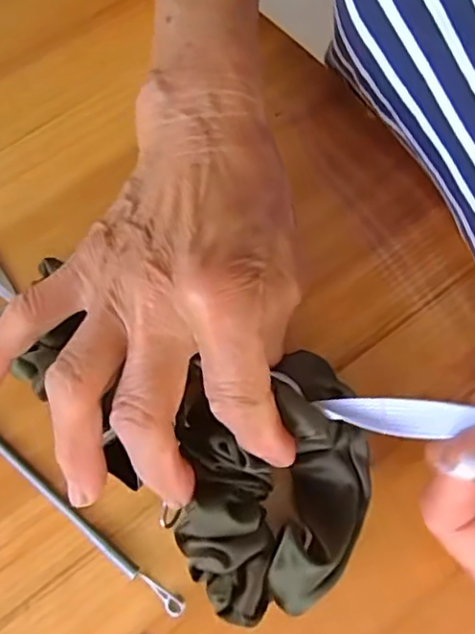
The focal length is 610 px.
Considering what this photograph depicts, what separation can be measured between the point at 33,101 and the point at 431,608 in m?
0.288

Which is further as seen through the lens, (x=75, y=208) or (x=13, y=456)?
(x=75, y=208)

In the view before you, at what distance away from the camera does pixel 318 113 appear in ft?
0.977

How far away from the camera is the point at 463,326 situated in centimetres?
27.5

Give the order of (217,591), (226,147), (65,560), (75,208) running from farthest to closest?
(75,208) → (65,560) → (217,591) → (226,147)

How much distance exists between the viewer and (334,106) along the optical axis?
0.984 ft

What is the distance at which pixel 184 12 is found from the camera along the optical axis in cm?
22.6

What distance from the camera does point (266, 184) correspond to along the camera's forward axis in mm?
202

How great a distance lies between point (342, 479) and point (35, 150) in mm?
206

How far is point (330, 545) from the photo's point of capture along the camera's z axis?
0.224m

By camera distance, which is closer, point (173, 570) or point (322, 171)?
point (173, 570)

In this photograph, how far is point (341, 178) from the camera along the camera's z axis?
291 millimetres

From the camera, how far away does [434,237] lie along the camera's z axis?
0.284 meters

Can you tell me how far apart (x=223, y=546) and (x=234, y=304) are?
0.093 meters

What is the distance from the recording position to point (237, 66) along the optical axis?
21.3cm

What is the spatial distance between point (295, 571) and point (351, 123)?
203mm

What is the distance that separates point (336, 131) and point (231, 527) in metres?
0.189

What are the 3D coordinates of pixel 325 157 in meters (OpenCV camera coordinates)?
(0.043, -0.079, 0.293)

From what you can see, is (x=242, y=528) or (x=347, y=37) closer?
(x=242, y=528)

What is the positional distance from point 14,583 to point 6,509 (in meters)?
0.028

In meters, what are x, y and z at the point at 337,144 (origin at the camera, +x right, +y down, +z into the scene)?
(0.049, -0.086, 0.295)

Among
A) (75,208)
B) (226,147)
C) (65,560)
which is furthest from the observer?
(75,208)

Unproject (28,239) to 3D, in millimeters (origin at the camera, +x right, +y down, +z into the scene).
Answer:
(-98, -37, 282)
